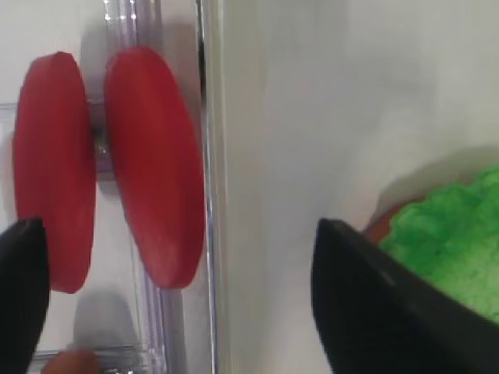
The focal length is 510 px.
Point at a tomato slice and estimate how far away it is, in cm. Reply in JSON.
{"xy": [153, 144], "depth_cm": 14.7}
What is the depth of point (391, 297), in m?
0.083
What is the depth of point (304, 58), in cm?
21.3
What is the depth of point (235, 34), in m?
0.210
